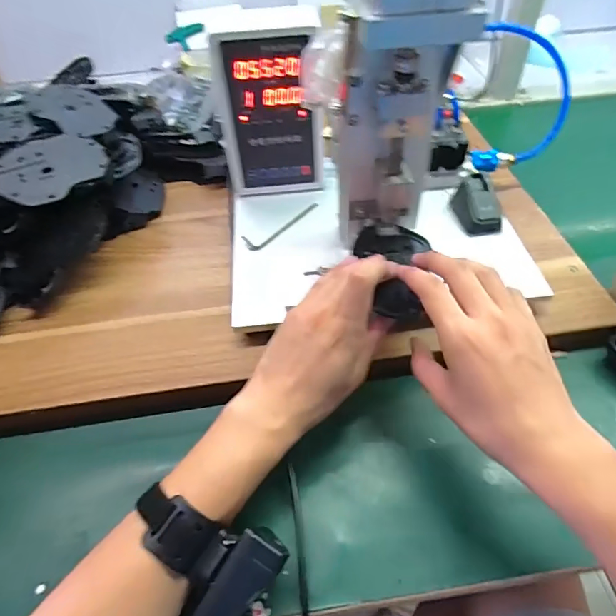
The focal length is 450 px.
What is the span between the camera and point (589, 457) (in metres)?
0.264

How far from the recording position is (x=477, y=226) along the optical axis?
0.478m

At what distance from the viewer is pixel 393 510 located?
353 mm

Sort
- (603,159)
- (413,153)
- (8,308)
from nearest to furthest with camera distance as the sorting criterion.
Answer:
(413,153) < (8,308) < (603,159)

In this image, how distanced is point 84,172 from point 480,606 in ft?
2.035

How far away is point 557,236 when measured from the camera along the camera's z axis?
1.656 ft

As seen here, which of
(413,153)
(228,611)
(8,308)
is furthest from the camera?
(8,308)

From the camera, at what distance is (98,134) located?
51.7 centimetres

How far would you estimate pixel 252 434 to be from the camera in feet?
1.050

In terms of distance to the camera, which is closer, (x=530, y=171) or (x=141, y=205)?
(x=141, y=205)

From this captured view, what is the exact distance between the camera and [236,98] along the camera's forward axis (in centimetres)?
46.9

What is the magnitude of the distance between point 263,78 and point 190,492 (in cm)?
39.1

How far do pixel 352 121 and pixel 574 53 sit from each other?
0.823 m

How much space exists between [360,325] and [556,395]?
0.134 meters

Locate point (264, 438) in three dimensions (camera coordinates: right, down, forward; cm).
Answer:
(-3.1, 9.4, 32.2)

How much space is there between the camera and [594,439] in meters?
0.271

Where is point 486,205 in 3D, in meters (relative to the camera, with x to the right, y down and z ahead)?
(0.189, -0.109, 0.475)

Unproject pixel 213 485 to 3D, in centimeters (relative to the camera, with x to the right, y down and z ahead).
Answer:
(-6.3, 11.9, 30.1)

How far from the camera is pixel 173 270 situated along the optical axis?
1.704 feet

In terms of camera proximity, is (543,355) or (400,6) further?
(543,355)

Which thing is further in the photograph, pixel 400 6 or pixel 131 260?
pixel 131 260

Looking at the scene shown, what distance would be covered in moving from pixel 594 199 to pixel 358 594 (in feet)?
3.856
